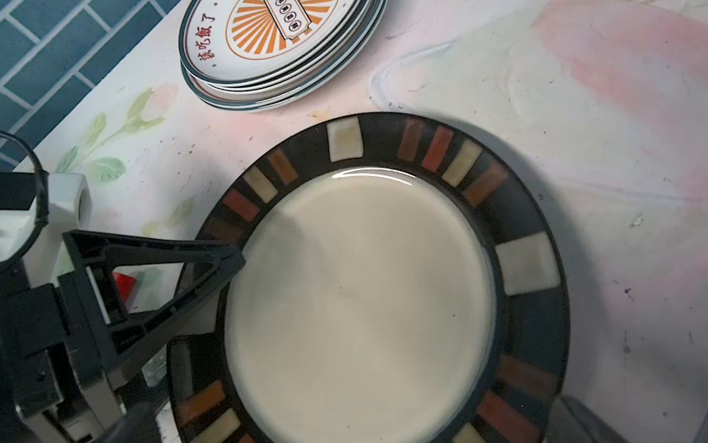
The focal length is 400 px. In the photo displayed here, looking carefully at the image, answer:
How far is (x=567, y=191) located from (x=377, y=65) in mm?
169

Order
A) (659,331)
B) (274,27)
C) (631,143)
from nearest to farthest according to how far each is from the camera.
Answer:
1. (659,331)
2. (631,143)
3. (274,27)

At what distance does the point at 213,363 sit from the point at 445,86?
0.765 ft

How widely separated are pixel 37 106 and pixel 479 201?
52.4cm

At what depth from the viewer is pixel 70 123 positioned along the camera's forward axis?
0.439 m

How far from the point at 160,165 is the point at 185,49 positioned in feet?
0.330

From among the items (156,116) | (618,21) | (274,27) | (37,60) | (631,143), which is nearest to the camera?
(631,143)

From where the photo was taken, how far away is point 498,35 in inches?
11.47

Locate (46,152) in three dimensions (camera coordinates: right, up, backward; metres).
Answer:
(-0.341, 0.073, -0.434)

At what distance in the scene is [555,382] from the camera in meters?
0.183

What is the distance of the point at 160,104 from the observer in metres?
0.398

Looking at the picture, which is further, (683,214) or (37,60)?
(37,60)

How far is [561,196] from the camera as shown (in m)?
0.233

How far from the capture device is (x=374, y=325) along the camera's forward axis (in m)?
0.234

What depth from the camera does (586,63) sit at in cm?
26.0

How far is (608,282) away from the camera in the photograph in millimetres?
210

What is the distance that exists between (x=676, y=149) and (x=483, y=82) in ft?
0.384

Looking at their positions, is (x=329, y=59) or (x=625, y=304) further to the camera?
(x=329, y=59)

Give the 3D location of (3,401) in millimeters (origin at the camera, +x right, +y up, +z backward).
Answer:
(-142, -67, -164)

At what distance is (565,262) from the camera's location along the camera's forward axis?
219 mm

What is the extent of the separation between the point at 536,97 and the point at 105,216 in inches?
14.40

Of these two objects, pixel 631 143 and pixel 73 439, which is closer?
pixel 73 439

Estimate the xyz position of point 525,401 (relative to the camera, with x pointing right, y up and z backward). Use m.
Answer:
(0.077, -0.075, -0.187)
